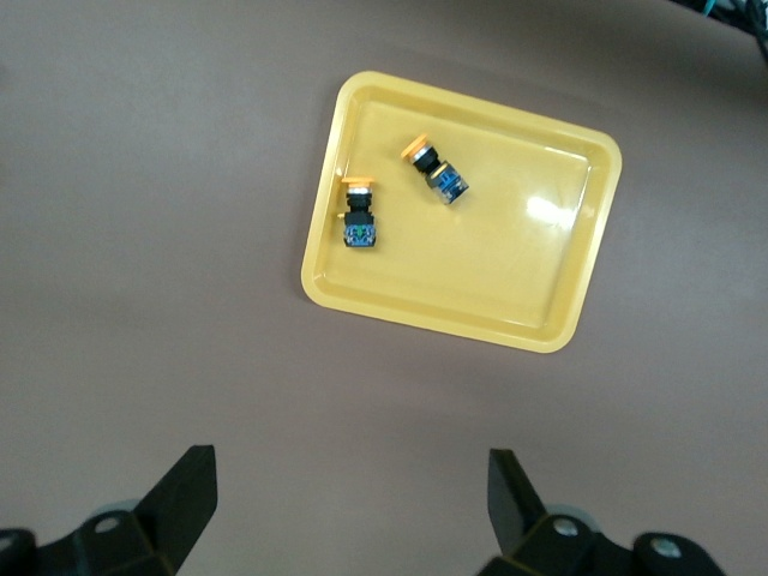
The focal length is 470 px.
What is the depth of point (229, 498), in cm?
59.0
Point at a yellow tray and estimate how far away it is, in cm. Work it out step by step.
Location: (492, 267)
Edge pixels: (319, 181), (597, 251)
Size in pixels = sqrt((597 - 319)^2 + (251 - 181)^2) = 287 px
Actual size ≈ 33.2 cm
Distance = focal length * actual size / size in pixels = 470 * 33.2 / 287 = 54.4 cm
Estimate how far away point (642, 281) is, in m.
0.58
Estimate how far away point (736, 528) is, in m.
0.64
